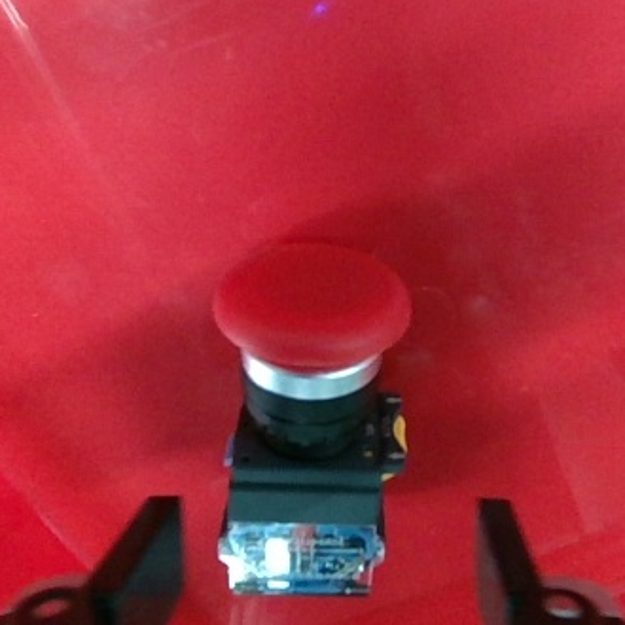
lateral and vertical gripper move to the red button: left 0.001m, up 0.054m
